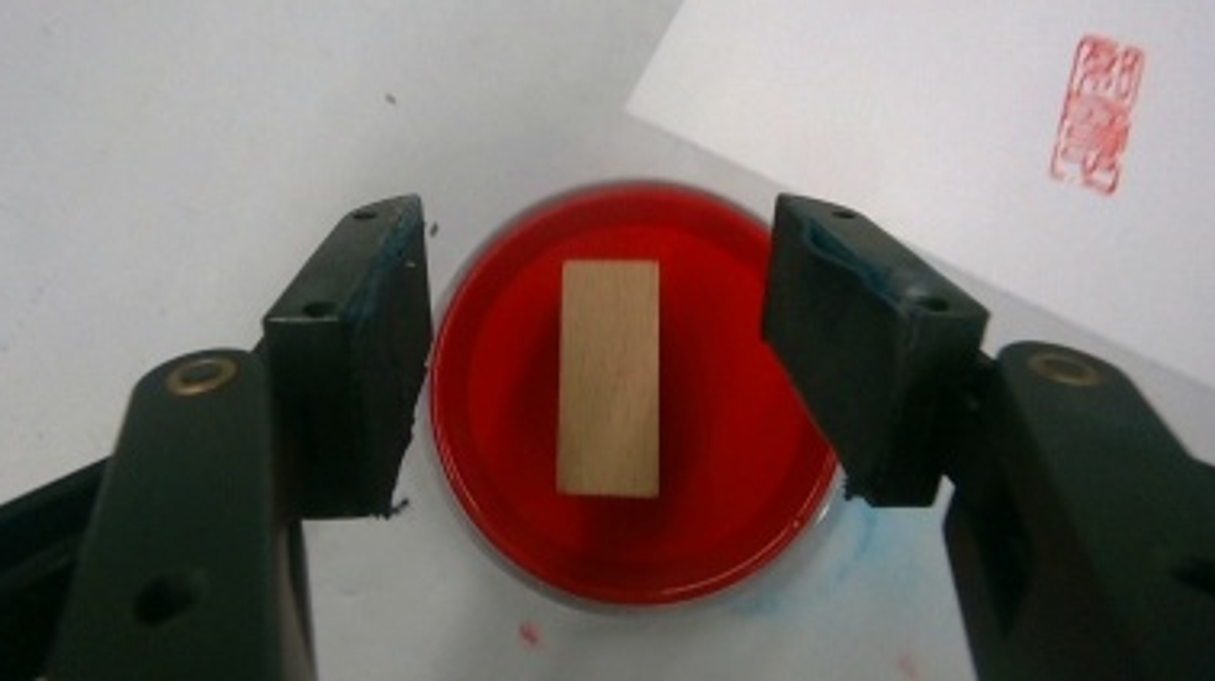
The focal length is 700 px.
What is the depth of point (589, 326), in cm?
10.7
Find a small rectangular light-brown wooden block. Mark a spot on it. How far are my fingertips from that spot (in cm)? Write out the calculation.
Where the fingertips would meet: pixel (593, 265), depth ≈ 10.8 cm
Small rectangular light-brown wooden block: pixel (605, 380), depth ≈ 10.5 cm
Forward = object depth − fingertip depth = 10.5 − 10.8 = -0.3 cm
Right of the fingertips ≈ 0.2 cm
Down from the fingertips ≈ 1.7 cm
Distance = √(forward² + right² + down²) = √((-0.3)² + 0.2² + 1.7²) = 1.7 cm
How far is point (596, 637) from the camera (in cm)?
13.4
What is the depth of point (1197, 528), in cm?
5.4
